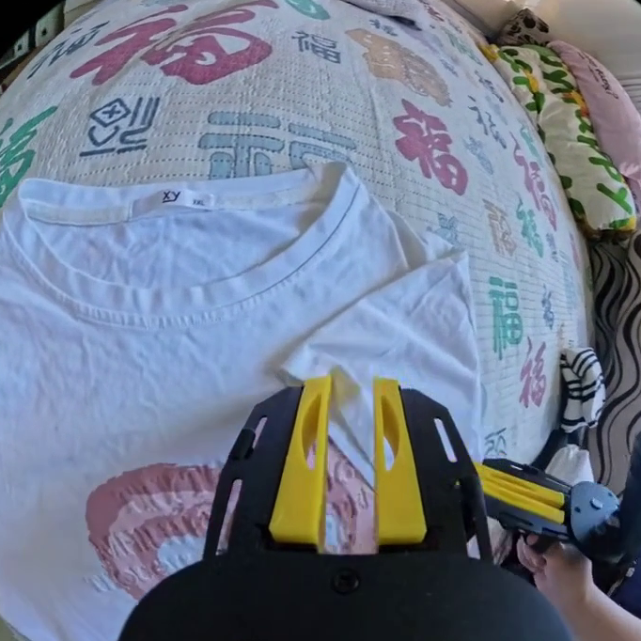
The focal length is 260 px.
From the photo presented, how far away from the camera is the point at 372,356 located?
0.20 meters

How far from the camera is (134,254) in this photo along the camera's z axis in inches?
5.56

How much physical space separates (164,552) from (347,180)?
0.31 m

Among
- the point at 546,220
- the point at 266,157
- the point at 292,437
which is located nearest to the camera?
the point at 292,437

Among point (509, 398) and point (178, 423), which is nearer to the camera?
point (178, 423)

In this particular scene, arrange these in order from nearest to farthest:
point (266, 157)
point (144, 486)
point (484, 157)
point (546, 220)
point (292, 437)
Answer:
point (292, 437), point (144, 486), point (266, 157), point (484, 157), point (546, 220)

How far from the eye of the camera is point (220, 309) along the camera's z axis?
0.16 meters

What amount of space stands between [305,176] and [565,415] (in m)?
0.61

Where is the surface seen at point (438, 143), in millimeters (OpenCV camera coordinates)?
(139, -234, 280)

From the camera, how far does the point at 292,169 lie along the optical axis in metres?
0.19

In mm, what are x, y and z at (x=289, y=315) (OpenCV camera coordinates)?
(-20, -4, 175)

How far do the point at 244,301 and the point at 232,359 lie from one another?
0.04 metres

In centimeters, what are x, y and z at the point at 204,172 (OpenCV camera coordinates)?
(-8.1, -10.5, 16.4)

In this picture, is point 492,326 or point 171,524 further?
point 492,326

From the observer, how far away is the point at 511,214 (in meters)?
0.34

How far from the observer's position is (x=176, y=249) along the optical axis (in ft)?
0.50

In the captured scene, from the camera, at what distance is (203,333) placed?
0.498 feet

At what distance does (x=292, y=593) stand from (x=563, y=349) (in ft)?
2.06

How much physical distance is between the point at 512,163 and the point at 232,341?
58.3 cm

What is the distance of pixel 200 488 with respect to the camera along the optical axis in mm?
133

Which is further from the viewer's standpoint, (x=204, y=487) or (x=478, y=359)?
(x=478, y=359)

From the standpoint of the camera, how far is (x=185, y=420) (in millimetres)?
139

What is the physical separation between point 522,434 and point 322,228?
1.334 feet
